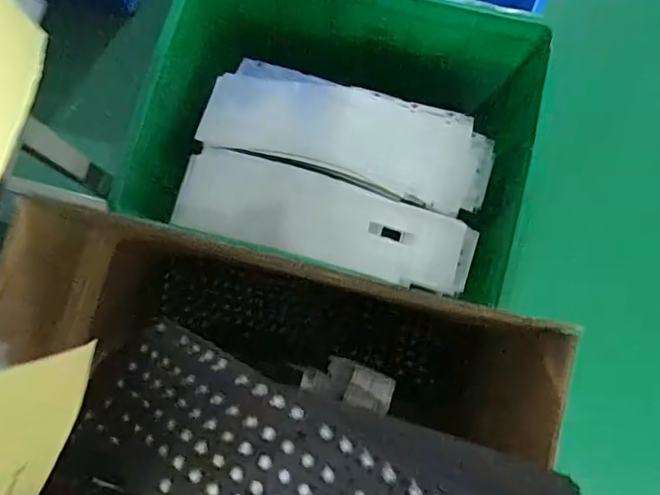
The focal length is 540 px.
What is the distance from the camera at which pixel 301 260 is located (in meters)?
0.824

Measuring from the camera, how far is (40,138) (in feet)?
2.362

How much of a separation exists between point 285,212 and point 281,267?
10.2cm

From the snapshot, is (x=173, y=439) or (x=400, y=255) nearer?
(x=173, y=439)

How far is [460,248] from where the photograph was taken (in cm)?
85.1

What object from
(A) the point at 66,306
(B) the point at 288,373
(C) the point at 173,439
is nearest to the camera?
(C) the point at 173,439

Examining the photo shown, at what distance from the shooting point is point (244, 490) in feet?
1.364

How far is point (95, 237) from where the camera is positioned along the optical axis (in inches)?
29.26

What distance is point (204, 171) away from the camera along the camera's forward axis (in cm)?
86.2

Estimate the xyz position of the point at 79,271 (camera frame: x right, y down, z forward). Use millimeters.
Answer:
(-343, 33, 731)

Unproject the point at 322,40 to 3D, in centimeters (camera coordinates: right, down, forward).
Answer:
(-1.4, -38.5, 99.3)

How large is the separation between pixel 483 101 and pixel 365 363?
1.838 feet

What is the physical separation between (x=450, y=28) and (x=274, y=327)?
61.6cm

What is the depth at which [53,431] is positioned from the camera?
1.279 ft

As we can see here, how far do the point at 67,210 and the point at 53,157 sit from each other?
138mm

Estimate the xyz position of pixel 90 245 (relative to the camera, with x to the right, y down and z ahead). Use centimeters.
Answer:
(-32.9, -0.2, 73.4)

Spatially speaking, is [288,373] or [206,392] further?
[288,373]

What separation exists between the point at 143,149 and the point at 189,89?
0.136 metres

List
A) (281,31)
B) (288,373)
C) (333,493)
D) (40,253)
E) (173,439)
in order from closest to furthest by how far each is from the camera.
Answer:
(333,493) → (173,439) → (40,253) → (288,373) → (281,31)

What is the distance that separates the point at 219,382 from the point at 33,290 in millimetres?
317

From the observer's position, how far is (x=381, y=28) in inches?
39.10

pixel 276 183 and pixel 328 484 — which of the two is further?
pixel 276 183

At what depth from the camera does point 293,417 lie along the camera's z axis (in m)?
0.437
